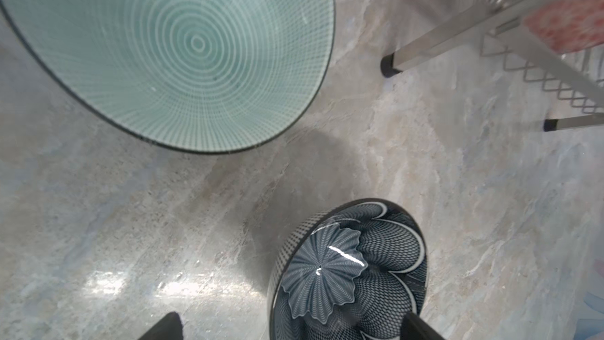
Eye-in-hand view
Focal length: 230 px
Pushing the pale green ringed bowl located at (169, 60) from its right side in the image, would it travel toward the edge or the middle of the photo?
The edge

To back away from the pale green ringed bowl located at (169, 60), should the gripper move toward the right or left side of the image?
Right

